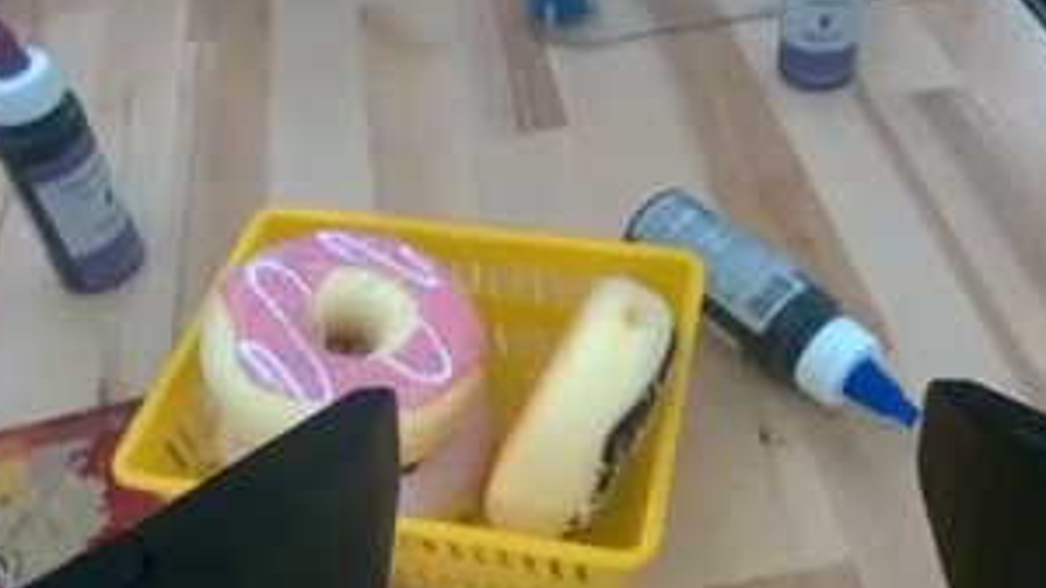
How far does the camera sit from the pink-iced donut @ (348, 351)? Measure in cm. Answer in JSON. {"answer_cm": 34.6}
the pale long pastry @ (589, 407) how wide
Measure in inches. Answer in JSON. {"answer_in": 1.2}
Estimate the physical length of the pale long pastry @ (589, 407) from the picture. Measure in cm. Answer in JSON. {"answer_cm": 7.4}
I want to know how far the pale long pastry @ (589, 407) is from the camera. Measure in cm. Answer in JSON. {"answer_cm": 29.8}
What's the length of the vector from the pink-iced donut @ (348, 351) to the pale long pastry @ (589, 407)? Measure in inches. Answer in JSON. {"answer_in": 3.5}
